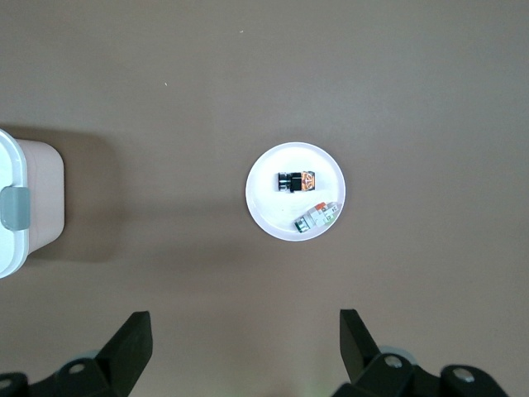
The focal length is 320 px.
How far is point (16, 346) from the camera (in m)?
0.68
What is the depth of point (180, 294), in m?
0.65
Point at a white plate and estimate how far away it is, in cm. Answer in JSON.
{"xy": [274, 208], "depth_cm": 61.3}
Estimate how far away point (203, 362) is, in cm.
66.7
